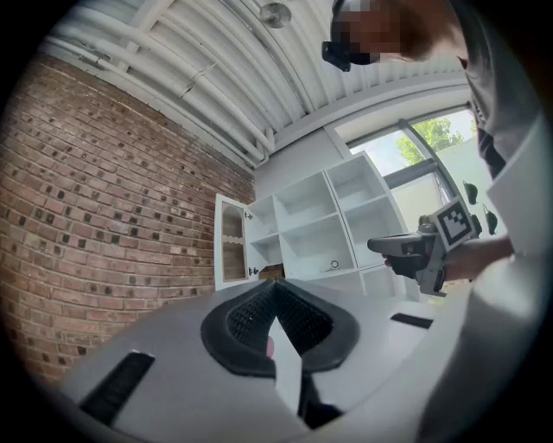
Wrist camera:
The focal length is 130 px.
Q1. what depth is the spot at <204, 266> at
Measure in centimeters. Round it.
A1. 74

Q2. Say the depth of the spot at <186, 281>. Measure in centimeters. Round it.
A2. 61

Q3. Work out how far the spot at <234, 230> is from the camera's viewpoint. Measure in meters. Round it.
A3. 0.91

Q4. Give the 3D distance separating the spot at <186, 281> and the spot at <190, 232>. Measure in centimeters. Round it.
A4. 30

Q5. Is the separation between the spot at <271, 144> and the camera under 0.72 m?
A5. no

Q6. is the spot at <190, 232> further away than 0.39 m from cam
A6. yes

